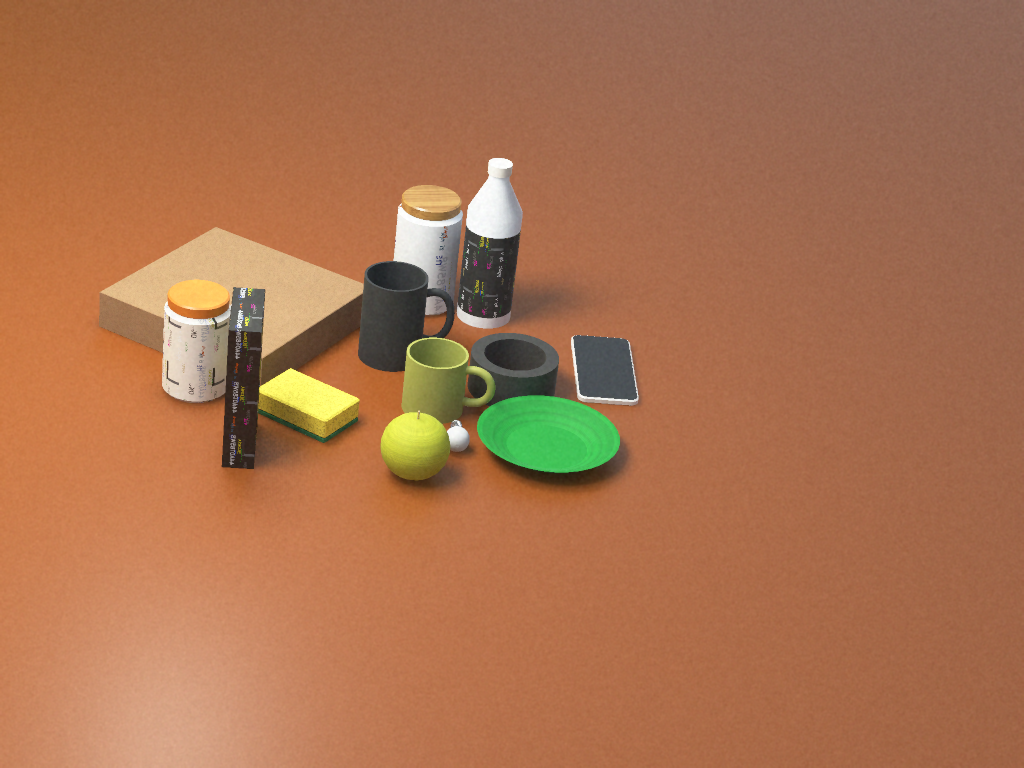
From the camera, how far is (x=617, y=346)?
2921mm

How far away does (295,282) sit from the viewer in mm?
2890

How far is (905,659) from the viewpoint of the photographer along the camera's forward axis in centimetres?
242.5

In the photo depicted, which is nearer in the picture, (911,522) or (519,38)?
(911,522)

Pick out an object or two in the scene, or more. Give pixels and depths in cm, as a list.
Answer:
- jar (430, 238): 288.8 cm
- mug (440, 379): 269.9 cm

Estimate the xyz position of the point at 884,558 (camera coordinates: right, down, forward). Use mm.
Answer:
(417, 196, 2585)

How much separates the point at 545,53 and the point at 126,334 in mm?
1169

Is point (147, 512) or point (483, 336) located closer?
point (147, 512)

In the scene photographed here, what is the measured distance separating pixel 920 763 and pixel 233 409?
0.842m

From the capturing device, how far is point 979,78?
385.9 centimetres

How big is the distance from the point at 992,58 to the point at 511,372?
1542 millimetres

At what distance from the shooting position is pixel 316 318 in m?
2.817

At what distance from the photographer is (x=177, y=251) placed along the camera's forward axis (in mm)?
2928

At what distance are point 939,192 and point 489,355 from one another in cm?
94.8

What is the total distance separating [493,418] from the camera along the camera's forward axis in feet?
8.931

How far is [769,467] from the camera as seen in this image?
8.943 ft

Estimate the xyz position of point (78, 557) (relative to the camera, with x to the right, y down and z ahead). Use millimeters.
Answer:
(-456, 182, 2425)

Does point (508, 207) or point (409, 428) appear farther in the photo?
point (508, 207)
